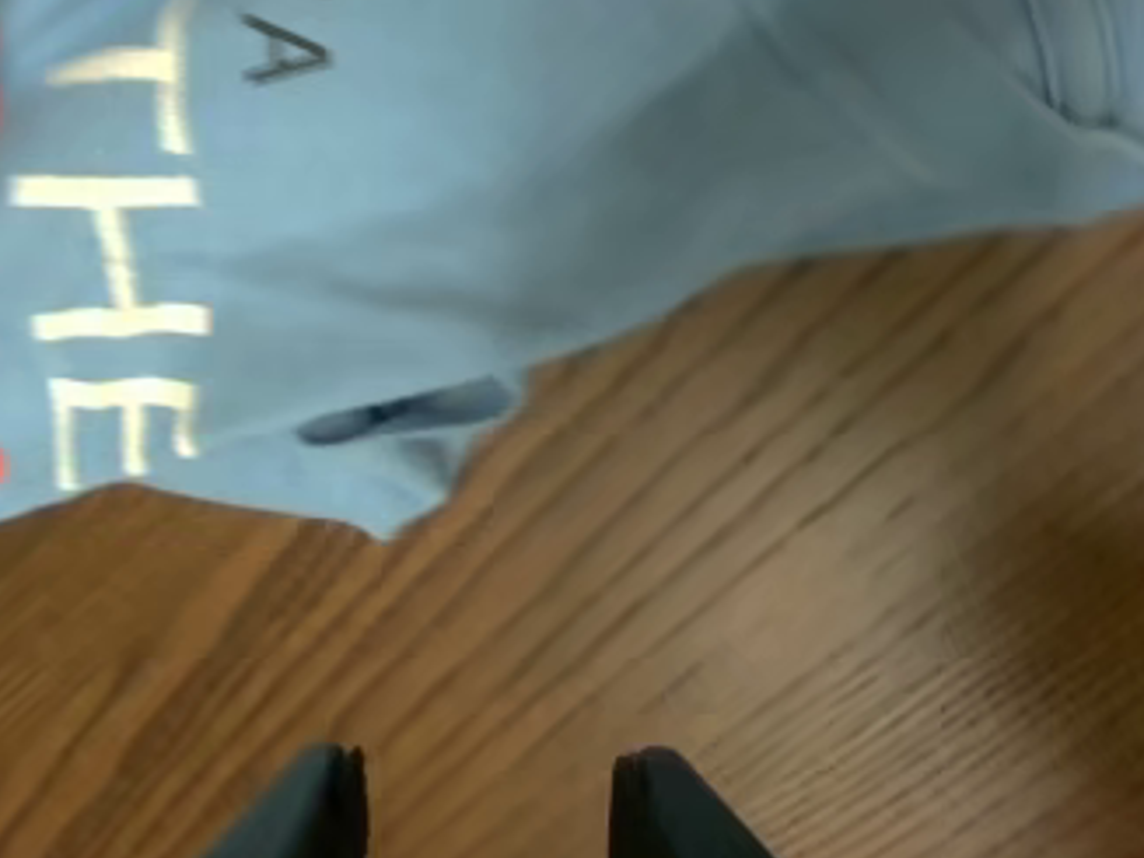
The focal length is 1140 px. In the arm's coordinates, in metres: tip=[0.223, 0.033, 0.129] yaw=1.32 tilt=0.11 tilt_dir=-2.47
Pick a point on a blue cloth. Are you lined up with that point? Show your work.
Blue cloth: at (40, 131)
Going straight down, the gripper lands at: (546, 319)
Error right in the image: about -0.095 m
Error up in the image: about 0.036 m
Image right, in the arm's axes = (cos(yaw), sin(yaw)) = (cos(1.32), sin(1.32)) = (0.248, 0.969)
Image up, in the arm's axes = (-sin(yaw), cos(yaw)) = (-0.969, 0.248)
Move = error right * image right + error up * image up = -0.095 * (0.248, 0.969) + 0.036 * (-0.969, 0.248) = (-0.058, -0.083) m
New position = tip + move = (0.223, 0.033) + (-0.058, -0.083) = (0.165, -0.050) m
Length of the move = sqrt((-0.058)^2 + (-0.083)^2) = 0.101 m
Lined up (within 0.02 m)? 0.101 >= 0.02, so no
